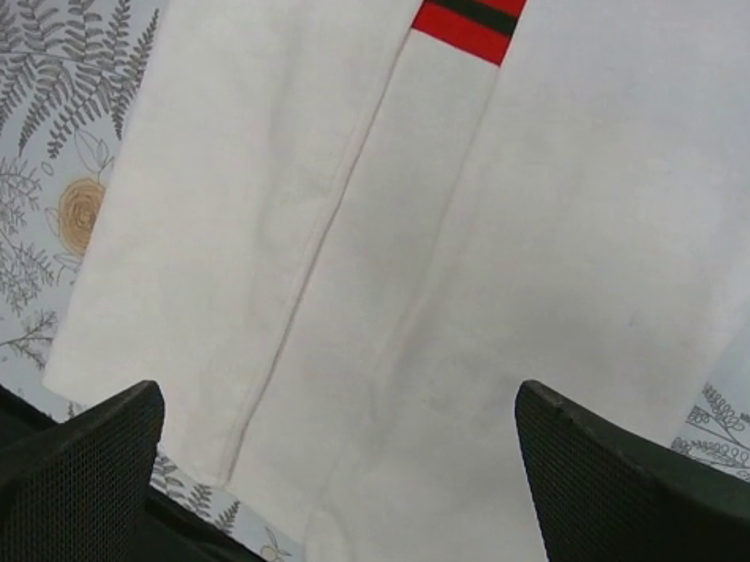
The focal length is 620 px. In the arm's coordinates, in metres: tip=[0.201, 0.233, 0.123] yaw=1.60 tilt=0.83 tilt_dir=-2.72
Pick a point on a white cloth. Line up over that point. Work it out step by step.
White cloth: at (285, 29)
Where the gripper would land: (447, 334)
Offset right in the image ~ -0.069 m
Offset up in the image ~ 0.124 m
Image right, in the arm's axes = (cos(yaw), sin(yaw)) = (cos(1.60), sin(1.60)) = (-0.029, 1.000)
Image up, in the arm's axes = (-sin(yaw), cos(yaw)) = (-1.000, -0.029)
Move = offset right * image right + offset up * image up = -0.069 * (-0.029, 1.000) + 0.124 * (-1.000, -0.029) = (-0.122, -0.073) m
Target = tip + move = (0.201, 0.233) + (-0.122, -0.073) = (0.079, 0.160) m
Distance to move = sqrt((-0.122)**2 + (-0.073)**2) = 0.142 m
Lined up to begin with (within 0.02 m)? 0.142 >= 0.02, so no
